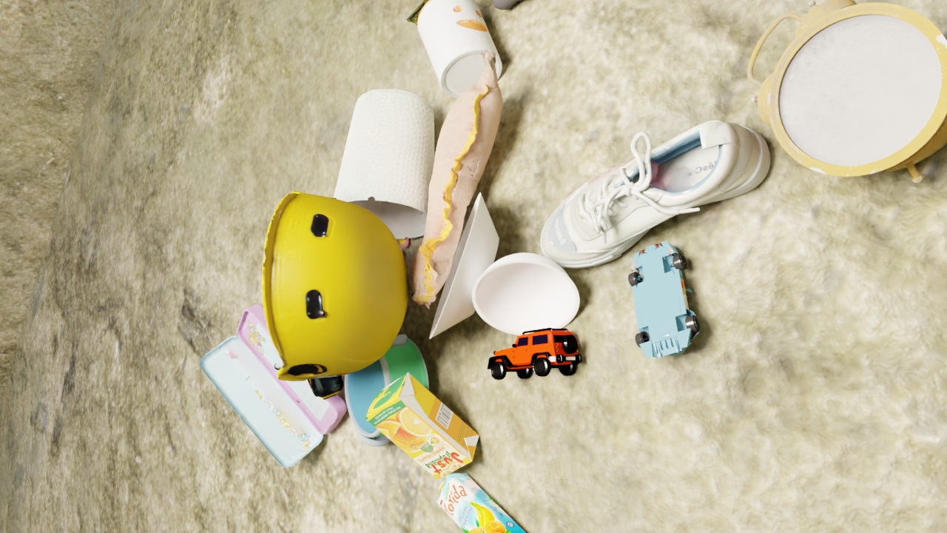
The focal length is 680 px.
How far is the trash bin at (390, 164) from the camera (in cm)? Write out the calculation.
Edge pixels: (415, 94), (397, 239)
True size: about 19.1 cm
Size in the image = sqrt((415 - 397)^2 + (239 - 94)^2) = 146 px
Distance from the camera = focal length * true size / size in the image = 680 * 19.1 / 146 = 89.0 cm
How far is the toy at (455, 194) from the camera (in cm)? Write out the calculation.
Edge pixels: (494, 55), (413, 300)
True size: about 29.3 cm
Size in the image = sqrt((494 - 413)^2 + (300 - 55)^2) = 258 px
Distance from the camera = focal length * true size / size in the image = 680 * 29.3 / 258 = 77.2 cm
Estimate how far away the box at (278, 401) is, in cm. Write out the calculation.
Edge pixels: (226, 338), (319, 444)
True size: about 20.5 cm
Size in the image = sqrt((319 - 226)^2 + (444 - 338)^2) = 141 px
Distance from the camera = focal length * true size / size in the image = 680 * 20.5 / 141 = 98.9 cm
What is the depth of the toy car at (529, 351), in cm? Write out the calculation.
Edge pixels: (487, 364), (582, 357)
True size: about 9.9 cm
Size in the image = sqrt((582 - 487)^2 + (364 - 357)^2) = 95 px
Distance from the camera = focal length * true size / size in the image = 680 * 9.9 / 95 = 70.9 cm
